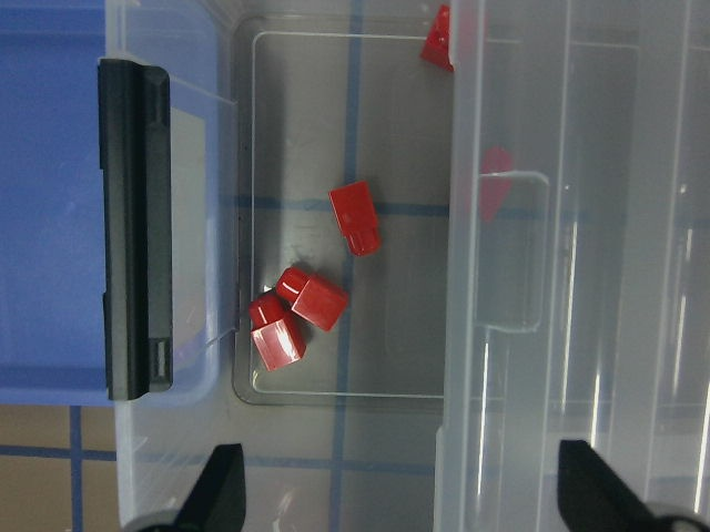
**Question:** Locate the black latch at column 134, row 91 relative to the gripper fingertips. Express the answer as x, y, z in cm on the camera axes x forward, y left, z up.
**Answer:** 10.2, 12.6, 14.8

